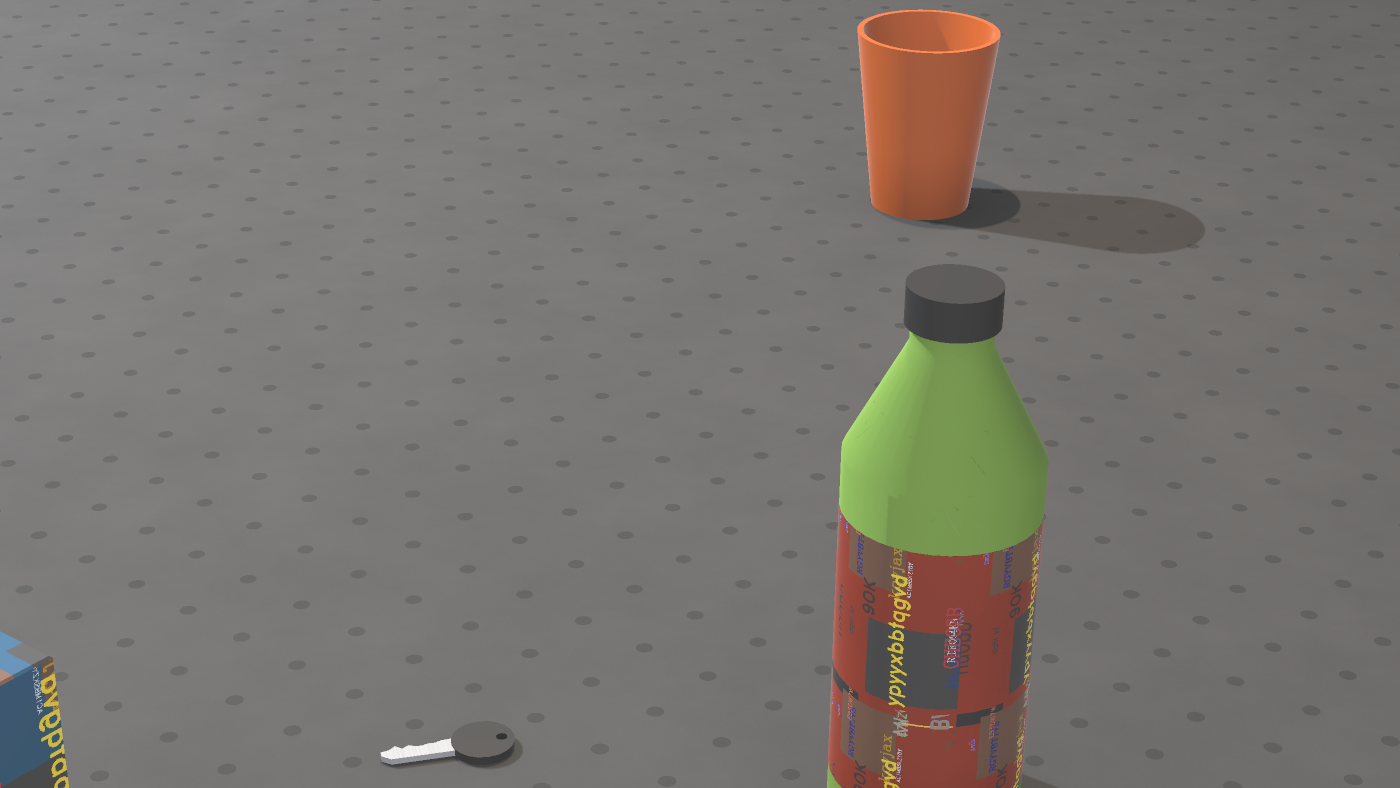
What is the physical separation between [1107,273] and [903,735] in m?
0.503

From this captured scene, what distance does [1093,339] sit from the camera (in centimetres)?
114.0

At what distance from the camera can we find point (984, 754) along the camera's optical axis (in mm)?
765

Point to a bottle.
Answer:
[938, 555]

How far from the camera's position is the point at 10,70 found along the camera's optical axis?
147.6 centimetres

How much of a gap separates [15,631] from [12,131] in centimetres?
55.7

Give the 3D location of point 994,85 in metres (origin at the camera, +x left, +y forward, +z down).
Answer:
(-0.181, 1.473, -0.189)

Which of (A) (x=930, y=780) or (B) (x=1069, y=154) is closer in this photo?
(A) (x=930, y=780)

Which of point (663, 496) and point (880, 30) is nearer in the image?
point (663, 496)

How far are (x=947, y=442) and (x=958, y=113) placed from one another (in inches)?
21.64

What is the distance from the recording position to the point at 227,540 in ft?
3.146

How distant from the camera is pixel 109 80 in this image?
57.55 inches

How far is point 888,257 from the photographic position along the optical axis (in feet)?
4.027

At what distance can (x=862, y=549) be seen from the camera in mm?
743

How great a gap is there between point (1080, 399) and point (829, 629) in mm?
233

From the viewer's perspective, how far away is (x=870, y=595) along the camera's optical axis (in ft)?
2.448

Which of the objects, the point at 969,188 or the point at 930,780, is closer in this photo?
the point at 930,780

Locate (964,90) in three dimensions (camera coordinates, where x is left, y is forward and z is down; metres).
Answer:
(-0.136, 1.237, -0.156)
